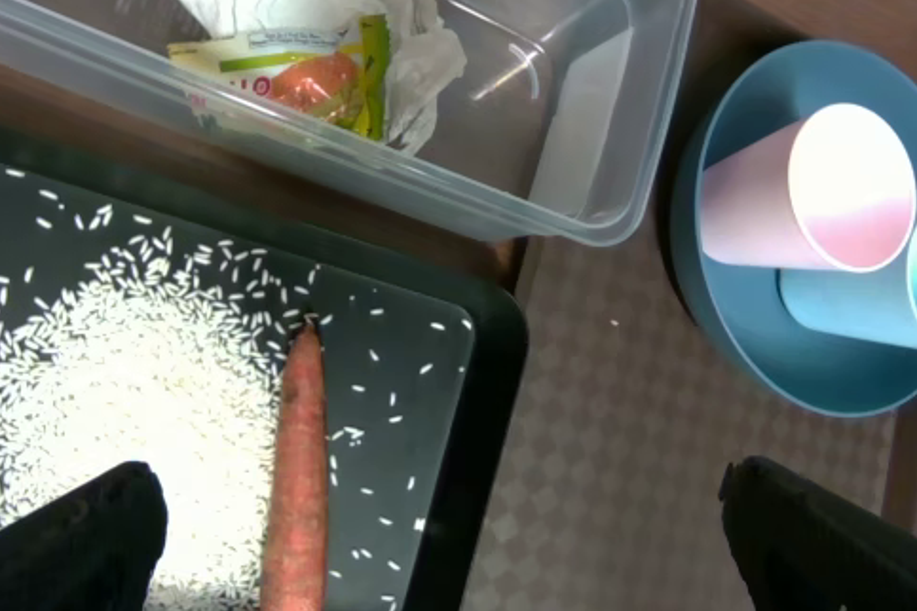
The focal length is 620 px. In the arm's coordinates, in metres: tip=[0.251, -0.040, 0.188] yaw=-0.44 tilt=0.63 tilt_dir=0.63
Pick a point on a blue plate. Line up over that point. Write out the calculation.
Blue plate: at (842, 376)
Where the gripper would land: (297, 385)
Offset right in the picture ≈ 0.297 m
Offset up in the picture ≈ -0.002 m
Picture right, in the arm's axes = (cos(yaw), sin(yaw)) = (cos(-0.44), sin(-0.44)) = (0.905, -0.426)
Picture up, in the arm's axes = (-sin(yaw), cos(yaw)) = (0.426, 0.905)
Move = offset right · picture right + offset up · picture up = 0.297 · (0.905, -0.426) + (-0.002) · (0.426, 0.905) = (0.268, -0.128) m
New position = tip + move = (0.251, -0.040) + (0.268, -0.128) = (0.519, -0.168) m
Distance to move = √(0.268² + (-0.128)²) = 0.297 m
Lined up to begin with (within 0.02 m)? 0.297 ≥ 0.02, so no
